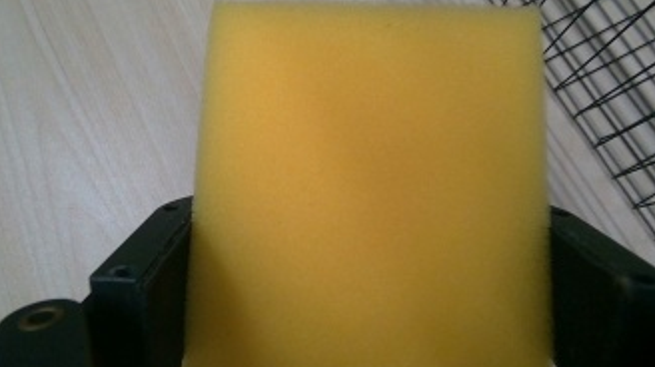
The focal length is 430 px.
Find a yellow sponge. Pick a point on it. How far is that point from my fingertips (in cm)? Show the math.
Where the fingertips would meet: at (348, 222), depth: about 11.2 cm
Yellow sponge: at (370, 324), depth: about 7.9 cm
Ahead = object depth - fingertip depth = 7.9 - 11.2 = -3.3 cm
Right of the fingertips: about 0.1 cm
Down from the fingertips: about 1.6 cm
Total distance = sqrt(ahead^2 + right^2 + down^2) = sqrt((-3.3)^2 + 0.1^2 + 1.6^2) = 3.7 cm
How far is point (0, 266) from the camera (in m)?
0.16
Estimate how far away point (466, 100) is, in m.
0.08
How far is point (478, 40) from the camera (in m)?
0.09
